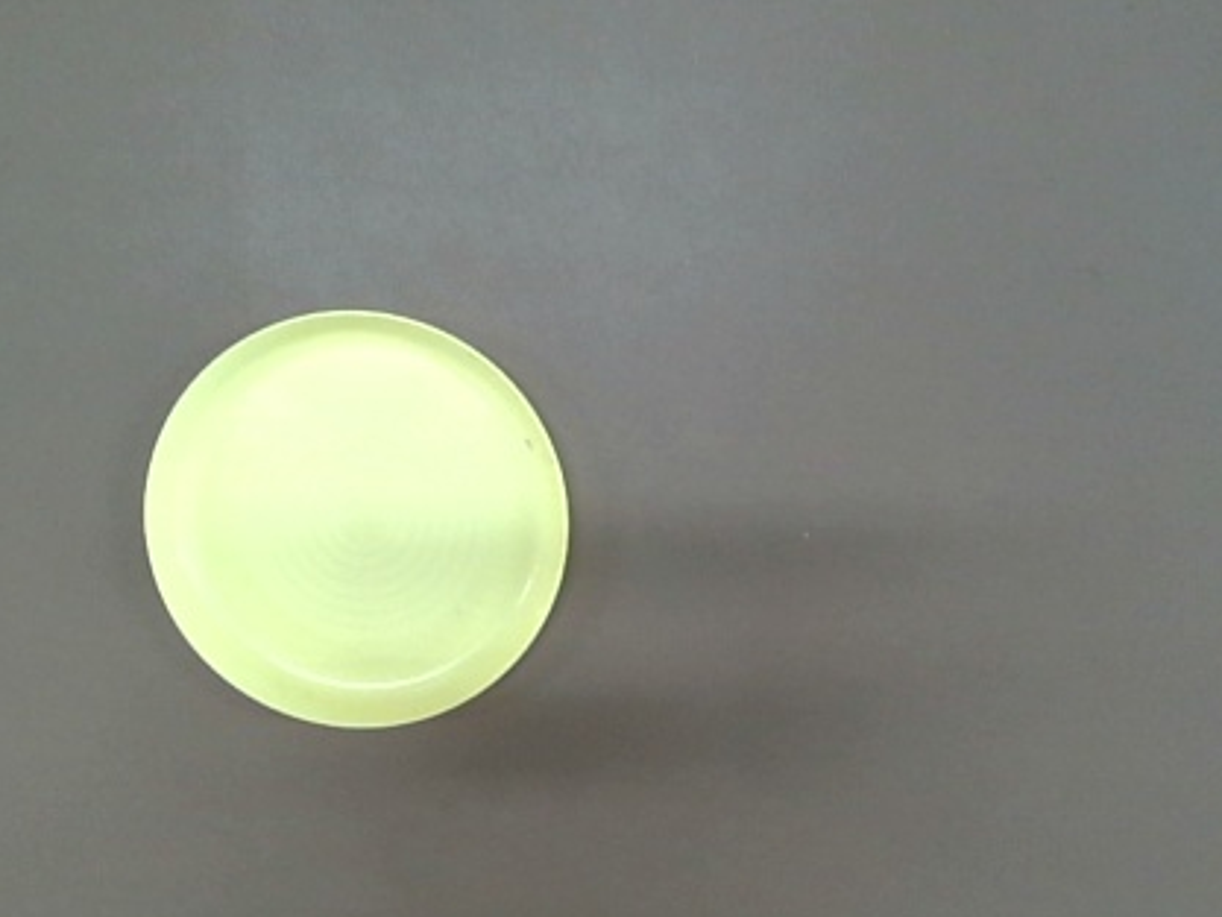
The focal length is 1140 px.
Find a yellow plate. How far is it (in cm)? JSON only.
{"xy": [358, 514], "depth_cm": 51.0}
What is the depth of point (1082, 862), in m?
0.546
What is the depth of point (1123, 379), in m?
0.504
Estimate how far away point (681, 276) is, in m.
0.495
